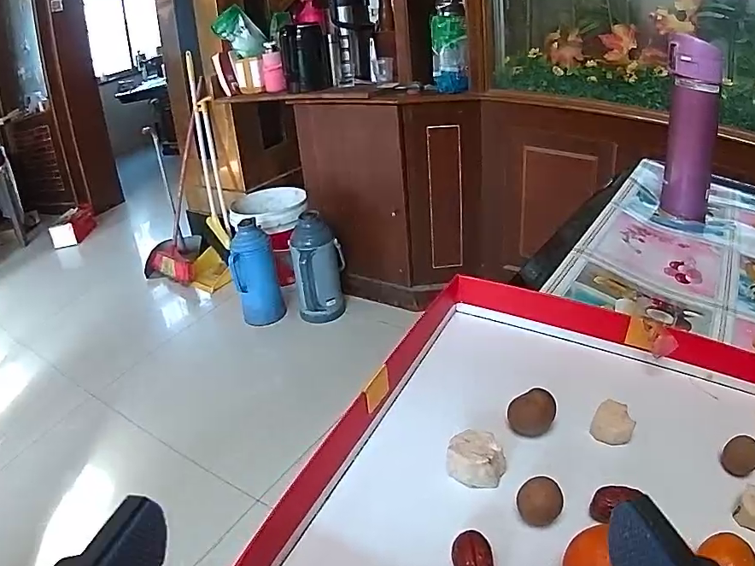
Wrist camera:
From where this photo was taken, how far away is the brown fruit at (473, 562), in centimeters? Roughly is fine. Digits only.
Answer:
20
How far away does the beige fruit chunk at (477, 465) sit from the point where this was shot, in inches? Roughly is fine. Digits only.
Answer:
9
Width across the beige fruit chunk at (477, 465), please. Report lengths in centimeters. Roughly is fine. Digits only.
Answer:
3
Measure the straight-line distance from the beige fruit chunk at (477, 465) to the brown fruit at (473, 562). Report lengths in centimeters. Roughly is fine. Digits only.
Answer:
5
